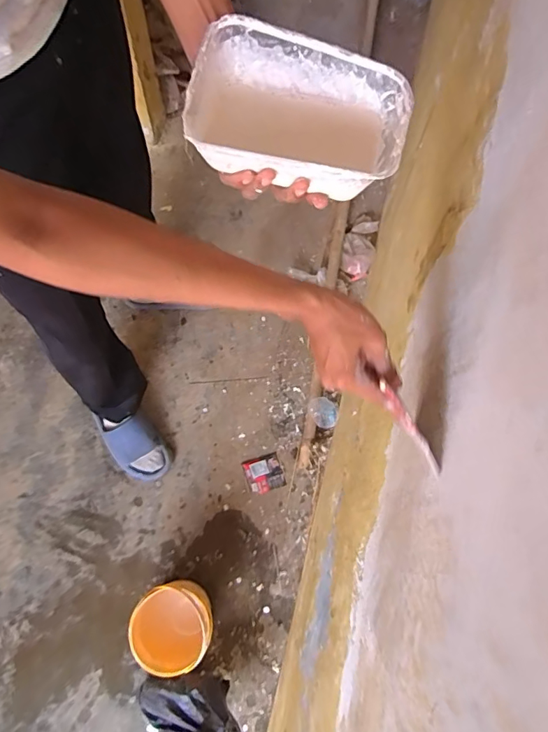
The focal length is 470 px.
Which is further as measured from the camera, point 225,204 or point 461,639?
point 225,204

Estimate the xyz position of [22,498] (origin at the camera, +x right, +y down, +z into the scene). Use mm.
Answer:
(-625, 328, 1166)

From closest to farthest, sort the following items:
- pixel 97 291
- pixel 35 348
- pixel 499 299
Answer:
pixel 97 291 < pixel 499 299 < pixel 35 348

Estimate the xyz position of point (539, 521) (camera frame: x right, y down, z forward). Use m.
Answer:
(0.161, 0.093, 0.284)

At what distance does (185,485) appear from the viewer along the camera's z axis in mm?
1191

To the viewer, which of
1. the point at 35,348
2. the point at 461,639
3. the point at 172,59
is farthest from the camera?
the point at 172,59

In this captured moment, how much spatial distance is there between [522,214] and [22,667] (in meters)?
1.273

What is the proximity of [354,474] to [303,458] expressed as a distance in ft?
1.288

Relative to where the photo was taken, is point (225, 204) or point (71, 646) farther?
point (225, 204)

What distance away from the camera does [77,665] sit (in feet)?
3.458

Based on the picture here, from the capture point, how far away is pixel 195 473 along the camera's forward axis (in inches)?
47.39

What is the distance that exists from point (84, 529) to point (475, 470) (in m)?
1.032

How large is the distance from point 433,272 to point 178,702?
959 millimetres

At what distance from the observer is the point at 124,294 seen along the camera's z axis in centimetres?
39.0

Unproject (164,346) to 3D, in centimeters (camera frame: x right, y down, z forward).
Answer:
(-30.1, -5.5, 129.6)

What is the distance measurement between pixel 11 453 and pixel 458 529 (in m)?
1.128

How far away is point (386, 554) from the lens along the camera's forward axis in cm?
55.0

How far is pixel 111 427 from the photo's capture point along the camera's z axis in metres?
1.155

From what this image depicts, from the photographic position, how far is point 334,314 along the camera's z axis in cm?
44.4

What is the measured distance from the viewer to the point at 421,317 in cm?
67.7

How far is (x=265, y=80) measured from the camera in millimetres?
411

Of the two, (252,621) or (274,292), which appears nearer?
(274,292)

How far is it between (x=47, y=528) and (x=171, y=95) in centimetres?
133.1
